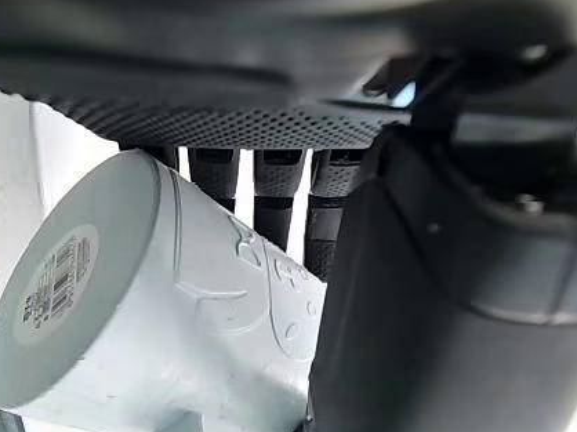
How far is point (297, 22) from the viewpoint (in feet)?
0.150

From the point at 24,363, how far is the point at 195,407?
1.51 inches

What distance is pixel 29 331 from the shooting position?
85 mm

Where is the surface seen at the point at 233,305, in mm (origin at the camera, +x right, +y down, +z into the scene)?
(-11, 19, 84)

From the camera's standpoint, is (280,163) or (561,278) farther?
(280,163)

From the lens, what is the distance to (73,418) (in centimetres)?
7.5

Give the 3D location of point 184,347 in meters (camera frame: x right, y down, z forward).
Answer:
(-0.020, 0.026, 0.076)

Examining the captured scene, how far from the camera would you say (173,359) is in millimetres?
75

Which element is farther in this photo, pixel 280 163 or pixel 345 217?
pixel 280 163

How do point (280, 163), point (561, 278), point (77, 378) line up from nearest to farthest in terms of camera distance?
point (561, 278) < point (77, 378) < point (280, 163)

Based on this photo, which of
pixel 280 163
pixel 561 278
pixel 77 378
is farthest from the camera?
pixel 280 163

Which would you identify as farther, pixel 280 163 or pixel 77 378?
pixel 280 163

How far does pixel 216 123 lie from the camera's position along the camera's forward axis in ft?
0.281

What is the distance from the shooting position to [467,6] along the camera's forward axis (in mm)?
45

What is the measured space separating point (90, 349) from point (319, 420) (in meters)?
0.042

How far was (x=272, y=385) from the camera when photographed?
0.087m

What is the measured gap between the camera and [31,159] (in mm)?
157

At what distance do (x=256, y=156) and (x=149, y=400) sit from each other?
3.07 inches

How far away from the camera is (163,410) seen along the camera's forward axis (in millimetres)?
78

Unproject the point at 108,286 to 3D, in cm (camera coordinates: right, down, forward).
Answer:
(-3.4, 1.3, 7.4)

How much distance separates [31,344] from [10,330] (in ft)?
0.051

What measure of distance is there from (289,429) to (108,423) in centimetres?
4.0

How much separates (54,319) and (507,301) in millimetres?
81
